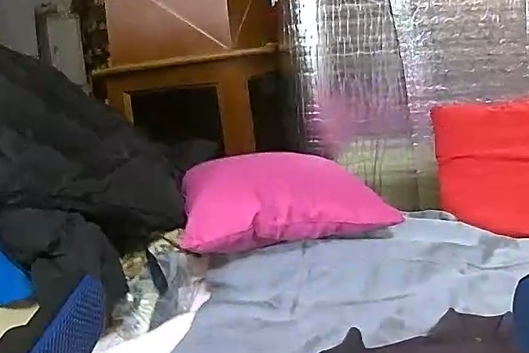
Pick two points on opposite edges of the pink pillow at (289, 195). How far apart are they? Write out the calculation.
Actual size ≈ 35.2 cm
Edges: (186, 210), (364, 185)
Size in the image = √((364 - 186)² + (210 - 185)²) = 180 px
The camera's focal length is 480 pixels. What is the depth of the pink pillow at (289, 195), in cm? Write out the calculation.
Distance = focal length × actual size / size in the image = 480 × 35.2 / 180 = 93.9 cm
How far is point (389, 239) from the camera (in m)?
0.935
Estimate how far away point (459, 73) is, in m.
1.270
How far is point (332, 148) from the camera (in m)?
1.412
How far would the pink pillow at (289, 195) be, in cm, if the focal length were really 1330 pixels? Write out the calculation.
Distance = focal length × actual size / size in the image = 1330 × 35.2 / 180 = 260.1 cm
